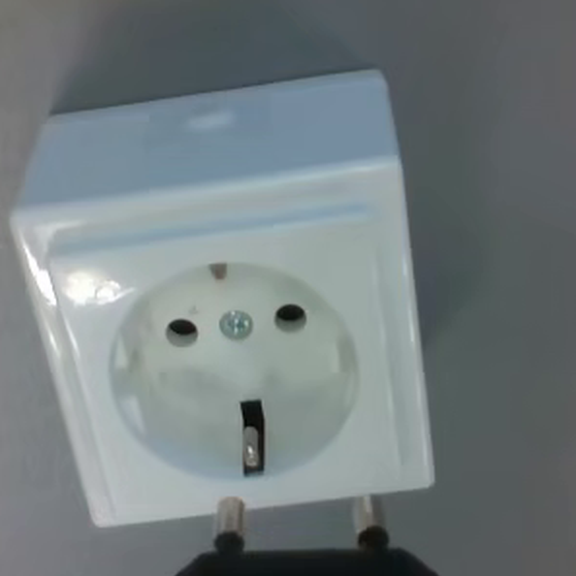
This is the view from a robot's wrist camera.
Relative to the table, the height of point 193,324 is 3.5 cm.
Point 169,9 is 0.0 cm above the table.
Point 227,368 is 3.4 cm above the table.
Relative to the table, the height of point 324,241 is 5.1 cm.
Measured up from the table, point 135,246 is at 5.0 cm.
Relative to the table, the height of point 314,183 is 4.8 cm.
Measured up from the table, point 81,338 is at 5.0 cm.
